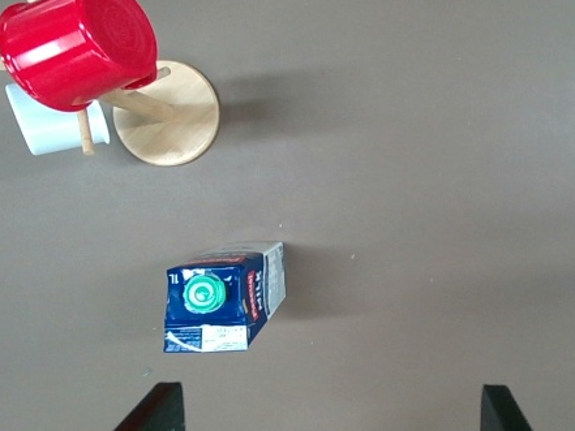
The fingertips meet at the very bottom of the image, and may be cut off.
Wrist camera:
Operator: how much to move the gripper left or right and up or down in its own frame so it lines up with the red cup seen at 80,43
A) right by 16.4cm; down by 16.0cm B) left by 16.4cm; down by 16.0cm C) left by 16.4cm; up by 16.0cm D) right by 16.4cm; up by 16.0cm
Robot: C
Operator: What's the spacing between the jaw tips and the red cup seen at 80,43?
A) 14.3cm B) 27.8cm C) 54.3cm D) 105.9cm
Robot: B
